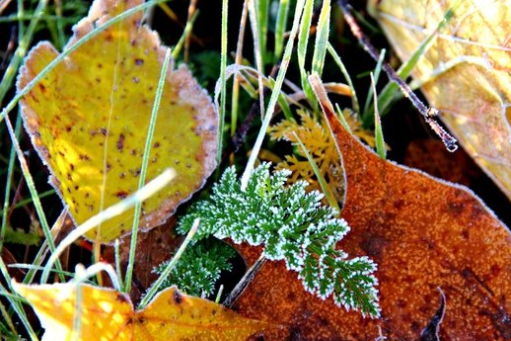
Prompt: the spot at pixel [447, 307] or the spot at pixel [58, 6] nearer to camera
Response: spot at pixel [447, 307]

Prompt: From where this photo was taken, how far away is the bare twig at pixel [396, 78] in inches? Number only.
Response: 8.6

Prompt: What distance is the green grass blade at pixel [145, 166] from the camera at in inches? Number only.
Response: 7.7

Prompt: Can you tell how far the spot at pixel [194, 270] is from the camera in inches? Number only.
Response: 8.0

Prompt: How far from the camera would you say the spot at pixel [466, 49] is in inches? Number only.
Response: 8.3

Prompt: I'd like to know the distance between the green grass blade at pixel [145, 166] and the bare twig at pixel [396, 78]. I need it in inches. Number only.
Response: 2.4

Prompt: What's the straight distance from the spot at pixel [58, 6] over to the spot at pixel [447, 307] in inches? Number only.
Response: 4.8

